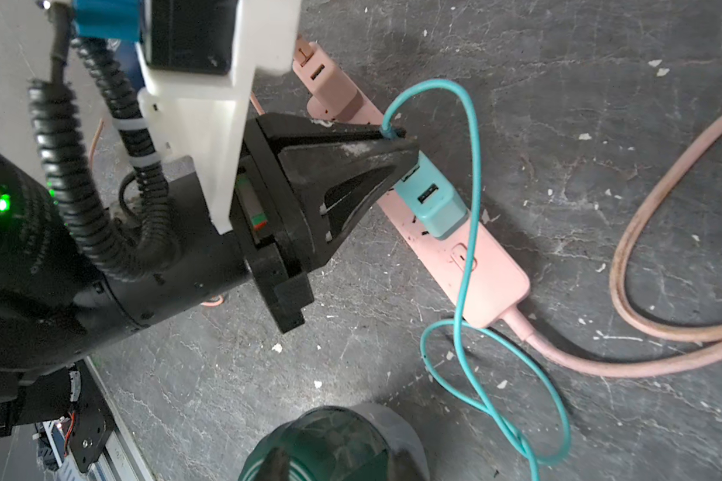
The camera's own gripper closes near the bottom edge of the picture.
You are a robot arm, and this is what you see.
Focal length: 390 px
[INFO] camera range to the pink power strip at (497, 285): 0.24 metres
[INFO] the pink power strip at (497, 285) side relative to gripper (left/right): Right
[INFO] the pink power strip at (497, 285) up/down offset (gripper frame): 0.04 metres down
